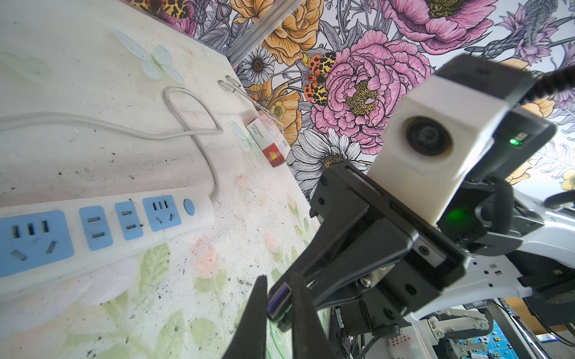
* **the power strip @ [93, 229] forward distance from tips along the approach axis:** 6 cm.
* **the power strip @ [93, 229] side-to-side offset from the fingertips:** Left 15 cm.
